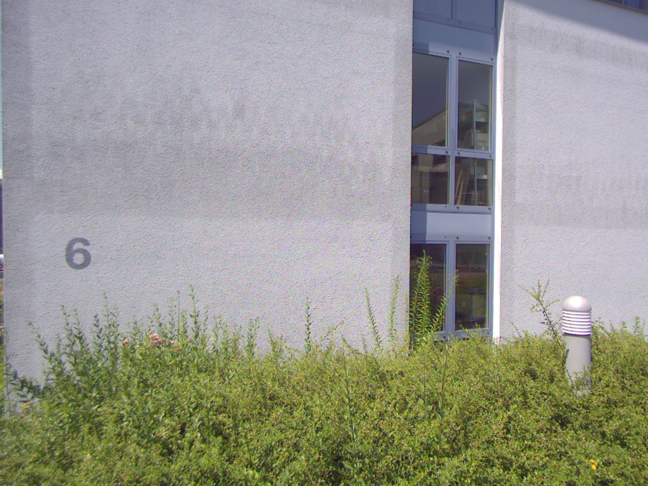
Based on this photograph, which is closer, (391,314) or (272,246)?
(272,246)

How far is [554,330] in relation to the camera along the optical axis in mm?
8193

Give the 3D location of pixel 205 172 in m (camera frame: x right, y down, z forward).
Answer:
(-1.68, -0.97, 5.98)

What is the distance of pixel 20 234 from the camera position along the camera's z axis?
528 centimetres

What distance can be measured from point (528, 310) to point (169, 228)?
6.58 metres

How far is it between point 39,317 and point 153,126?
2.78m

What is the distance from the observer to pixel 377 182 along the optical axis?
6803 mm

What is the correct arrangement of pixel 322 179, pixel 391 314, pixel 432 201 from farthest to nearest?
pixel 432 201
pixel 391 314
pixel 322 179

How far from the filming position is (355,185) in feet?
22.0

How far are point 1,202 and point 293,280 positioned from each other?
3.84 m

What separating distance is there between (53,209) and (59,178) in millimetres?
383

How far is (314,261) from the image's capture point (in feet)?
21.4

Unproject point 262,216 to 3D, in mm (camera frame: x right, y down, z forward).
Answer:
(-918, -385, 6250)

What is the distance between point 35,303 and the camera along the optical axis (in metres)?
5.34

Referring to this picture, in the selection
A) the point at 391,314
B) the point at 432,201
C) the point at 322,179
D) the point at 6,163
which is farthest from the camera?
the point at 432,201

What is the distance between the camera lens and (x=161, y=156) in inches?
227

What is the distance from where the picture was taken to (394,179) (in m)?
6.95

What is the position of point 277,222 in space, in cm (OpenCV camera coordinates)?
(-69, -30, 629)

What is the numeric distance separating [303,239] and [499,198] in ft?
12.7

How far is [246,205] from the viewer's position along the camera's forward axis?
20.2 feet

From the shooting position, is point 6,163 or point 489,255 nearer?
point 6,163

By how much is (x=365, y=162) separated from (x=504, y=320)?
3920 mm
